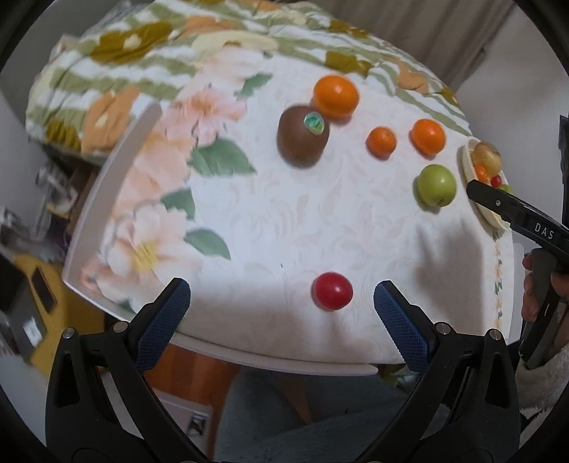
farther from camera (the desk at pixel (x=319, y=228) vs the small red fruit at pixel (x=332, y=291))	the desk
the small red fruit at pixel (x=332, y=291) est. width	34 mm
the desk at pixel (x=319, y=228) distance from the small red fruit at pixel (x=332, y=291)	63 mm
